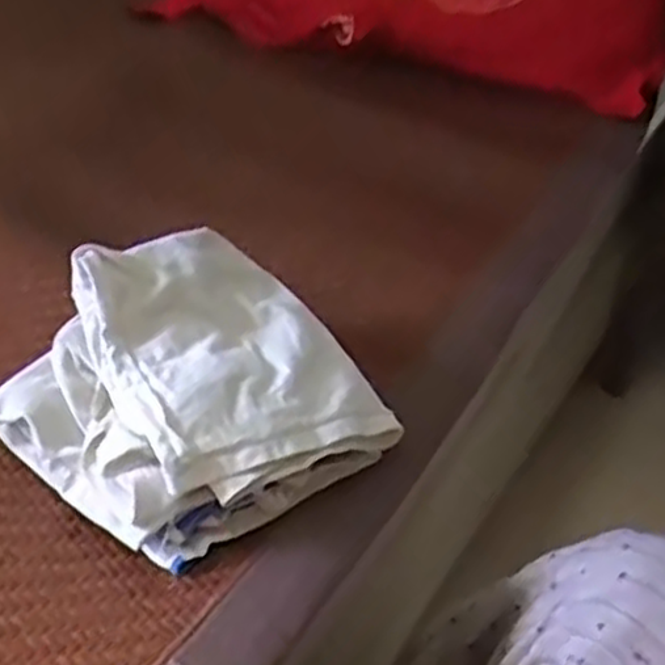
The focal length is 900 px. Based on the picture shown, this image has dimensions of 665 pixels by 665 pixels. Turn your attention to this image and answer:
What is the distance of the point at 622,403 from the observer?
1.198 m

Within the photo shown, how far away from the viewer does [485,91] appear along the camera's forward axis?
954mm

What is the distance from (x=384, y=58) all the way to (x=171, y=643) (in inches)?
31.38

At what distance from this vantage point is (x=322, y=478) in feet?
1.768

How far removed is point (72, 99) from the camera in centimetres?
134.3

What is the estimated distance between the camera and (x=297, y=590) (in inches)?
19.40

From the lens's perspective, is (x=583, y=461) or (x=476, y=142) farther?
(x=583, y=461)

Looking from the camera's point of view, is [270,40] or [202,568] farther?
[270,40]

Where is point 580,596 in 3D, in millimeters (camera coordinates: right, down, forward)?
(129, 137, 484)

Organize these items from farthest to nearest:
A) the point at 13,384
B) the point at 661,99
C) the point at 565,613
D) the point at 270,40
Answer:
the point at 270,40
the point at 661,99
the point at 13,384
the point at 565,613

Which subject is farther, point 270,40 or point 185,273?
point 270,40

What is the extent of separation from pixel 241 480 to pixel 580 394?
78.2cm

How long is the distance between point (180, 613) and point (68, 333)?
19.3cm

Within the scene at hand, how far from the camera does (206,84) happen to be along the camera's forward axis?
118.8cm

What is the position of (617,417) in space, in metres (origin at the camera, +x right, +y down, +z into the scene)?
(0.375, 0.111, 1.205)

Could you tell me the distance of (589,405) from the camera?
119.3cm

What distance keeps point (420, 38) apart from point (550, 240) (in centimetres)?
32.0

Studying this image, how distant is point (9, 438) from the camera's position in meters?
0.550

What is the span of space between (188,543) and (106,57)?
0.992 m

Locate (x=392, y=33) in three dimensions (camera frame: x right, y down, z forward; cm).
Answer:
(7.5, -37.0, 109.5)

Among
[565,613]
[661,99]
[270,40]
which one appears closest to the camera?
[565,613]

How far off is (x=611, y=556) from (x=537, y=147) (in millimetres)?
520

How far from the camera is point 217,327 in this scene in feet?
1.836
